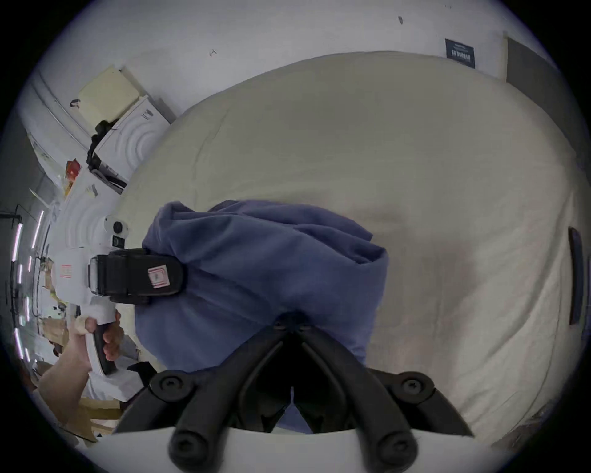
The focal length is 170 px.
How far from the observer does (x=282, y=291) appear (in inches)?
4.48

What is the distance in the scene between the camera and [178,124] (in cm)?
69.4

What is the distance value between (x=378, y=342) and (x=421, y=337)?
34 mm

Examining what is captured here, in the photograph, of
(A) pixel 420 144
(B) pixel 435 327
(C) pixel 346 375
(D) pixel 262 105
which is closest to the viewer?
(C) pixel 346 375

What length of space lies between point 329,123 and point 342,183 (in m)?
0.118

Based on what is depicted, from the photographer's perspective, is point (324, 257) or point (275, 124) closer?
point (324, 257)

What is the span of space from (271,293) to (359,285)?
60 mm

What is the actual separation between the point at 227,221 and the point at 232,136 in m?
0.264

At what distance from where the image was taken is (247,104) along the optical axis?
1.221ft

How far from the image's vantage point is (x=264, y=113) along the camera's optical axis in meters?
0.297

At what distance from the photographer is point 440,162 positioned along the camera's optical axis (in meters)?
0.137

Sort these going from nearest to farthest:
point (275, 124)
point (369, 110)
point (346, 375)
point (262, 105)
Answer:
point (346, 375) < point (369, 110) < point (275, 124) < point (262, 105)

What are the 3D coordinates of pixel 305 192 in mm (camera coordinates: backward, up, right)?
(-176, 46, 10)

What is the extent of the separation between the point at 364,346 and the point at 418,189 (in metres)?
0.145

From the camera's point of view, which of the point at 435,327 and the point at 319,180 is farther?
the point at 319,180

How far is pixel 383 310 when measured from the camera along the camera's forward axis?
0.111 metres

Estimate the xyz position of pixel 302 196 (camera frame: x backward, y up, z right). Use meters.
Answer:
(-0.175, 0.041, 0.007)

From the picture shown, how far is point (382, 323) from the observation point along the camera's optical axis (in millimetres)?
108

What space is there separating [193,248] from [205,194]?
0.456ft

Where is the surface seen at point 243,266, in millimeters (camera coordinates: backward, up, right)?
(-120, -21, -37)

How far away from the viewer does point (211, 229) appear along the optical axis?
128 millimetres

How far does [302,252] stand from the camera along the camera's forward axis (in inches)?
4.35

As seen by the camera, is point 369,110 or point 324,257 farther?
point 369,110
